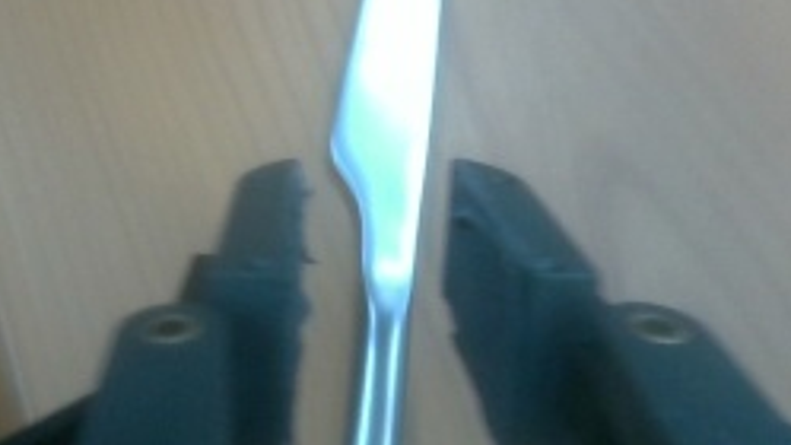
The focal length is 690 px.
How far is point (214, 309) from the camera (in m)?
0.074
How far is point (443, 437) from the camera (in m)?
0.143
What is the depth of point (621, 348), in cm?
6.6
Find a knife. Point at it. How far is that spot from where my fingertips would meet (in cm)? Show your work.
Where the fingertips would meet: at (367, 208), depth ~ 11.2 cm
Knife: at (382, 122), depth ~ 15.8 cm
Forward = object depth - fingertip depth = 15.8 - 11.2 = 4.6 cm
Right of the fingertips ~ 0.7 cm
Down from the fingertips ~ -1.7 cm
Total distance = sqrt(forward**2 + right**2 + down**2) = sqrt(4.6**2 + 0.7**2 + (-1.7)**2) = 5.0 cm
